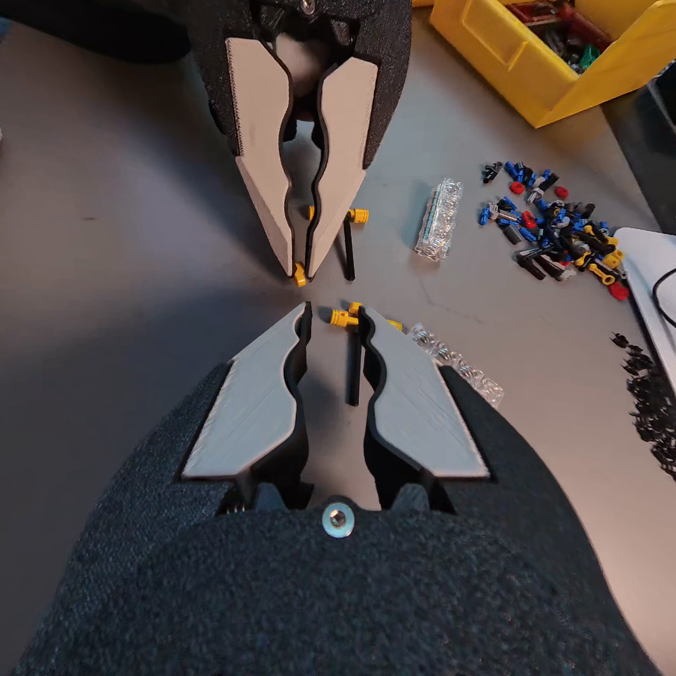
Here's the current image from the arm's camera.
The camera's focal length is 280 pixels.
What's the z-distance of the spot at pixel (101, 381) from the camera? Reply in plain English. The depth at the spot at pixel (101, 381) is 0.143 m.
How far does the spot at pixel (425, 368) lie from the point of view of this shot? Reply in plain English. The range from the camera to the spot at pixel (425, 368) is 0.094 m.
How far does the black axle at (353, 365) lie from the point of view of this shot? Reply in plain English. The distance from the camera to the black axle at (353, 365) is 0.172 m.
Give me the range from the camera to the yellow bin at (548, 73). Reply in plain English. The yellow bin at (548, 73) lies at roughly 0.261 m from the camera.
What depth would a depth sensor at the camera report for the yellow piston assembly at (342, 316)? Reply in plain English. The yellow piston assembly at (342, 316) has a depth from the camera of 0.172 m.
